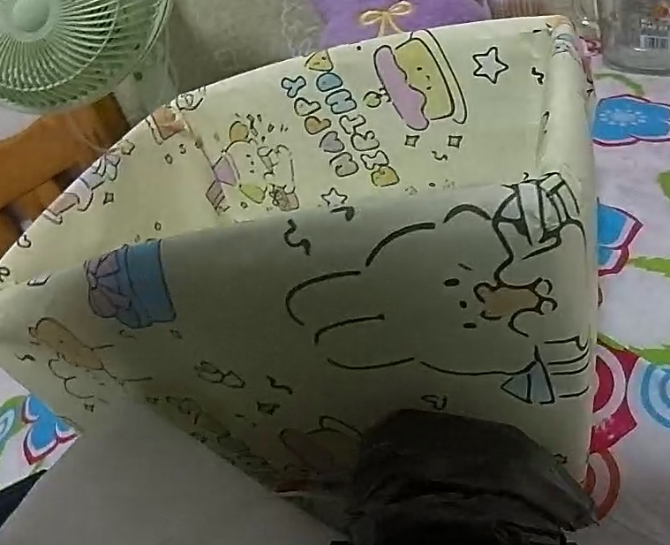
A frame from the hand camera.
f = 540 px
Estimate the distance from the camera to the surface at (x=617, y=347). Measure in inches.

Around 6.6 inches.

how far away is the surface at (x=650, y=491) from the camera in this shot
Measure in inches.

Around 4.9 inches.

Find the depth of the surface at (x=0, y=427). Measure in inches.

Around 11.2 inches.

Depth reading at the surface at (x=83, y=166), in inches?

Around 26.2 inches.

